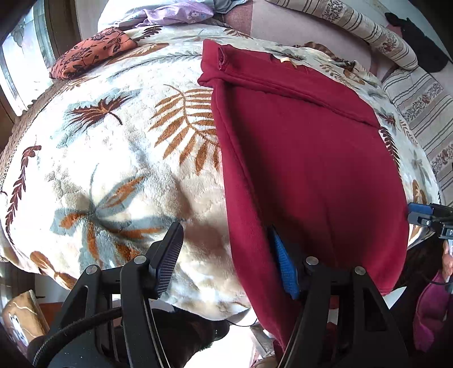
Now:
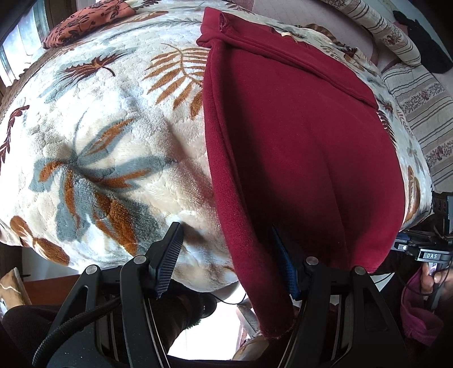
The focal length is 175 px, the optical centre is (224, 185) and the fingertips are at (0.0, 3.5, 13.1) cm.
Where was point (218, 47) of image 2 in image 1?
[219, 88]
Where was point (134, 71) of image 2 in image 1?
[140, 120]
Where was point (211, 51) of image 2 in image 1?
[212, 93]
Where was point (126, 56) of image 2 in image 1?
[131, 100]
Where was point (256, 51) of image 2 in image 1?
[256, 87]
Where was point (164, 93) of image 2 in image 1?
[170, 146]
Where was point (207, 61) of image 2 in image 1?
[209, 104]
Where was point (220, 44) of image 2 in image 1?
[220, 84]
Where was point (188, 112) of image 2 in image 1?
[194, 167]
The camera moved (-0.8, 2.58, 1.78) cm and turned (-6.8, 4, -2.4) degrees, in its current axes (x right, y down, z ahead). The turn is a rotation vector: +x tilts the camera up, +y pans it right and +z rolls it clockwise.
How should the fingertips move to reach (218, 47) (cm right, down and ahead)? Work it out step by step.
Same point in image 1: (219, 88)
Lens distortion: too large to triangulate
Depth ≈ 17.5 cm
Right of the camera ≈ -0.7 cm
Down from the camera ≈ -17.8 cm
Offset = (right, down, depth) − fingertips = (-0.7, -17.8, 17.5) − (0.0, 3.5, 13.1) = (-0.7, -21.3, 4.4) cm
Between the fingers? no
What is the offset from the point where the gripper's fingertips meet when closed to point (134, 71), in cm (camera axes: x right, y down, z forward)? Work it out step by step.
Same point in image 1: (140, 120)
Lens distortion: too large to triangulate
Depth ≈ 15.0 cm
Right of the camera ≈ -10.4 cm
Down from the camera ≈ -13.2 cm
Offset = (right, down, depth) − fingertips = (-10.4, -13.2, 15.0) − (0.0, 3.5, 13.1) = (-10.4, -16.7, 1.9) cm
Between the fingers? no
